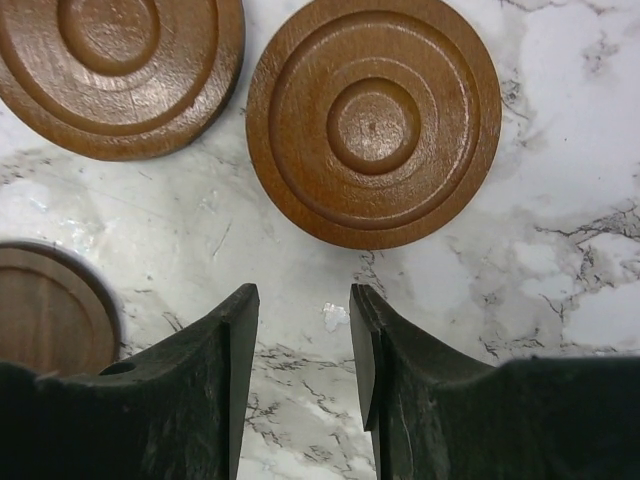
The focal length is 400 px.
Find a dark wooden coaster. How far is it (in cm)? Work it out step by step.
Pixel: (374, 109)
Edge pixels: (247, 124), (500, 124)
Size in the image = 500 − 247 = 253 px
Physical size ≈ 10.8 cm
Depth = focal length × physical size / size in the image = 400 × 10.8 / 253 = 17.1 cm
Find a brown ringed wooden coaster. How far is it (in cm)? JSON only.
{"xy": [58, 319], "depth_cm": 19.1}
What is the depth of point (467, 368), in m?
0.069
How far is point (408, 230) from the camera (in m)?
0.180
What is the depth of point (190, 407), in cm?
6.8
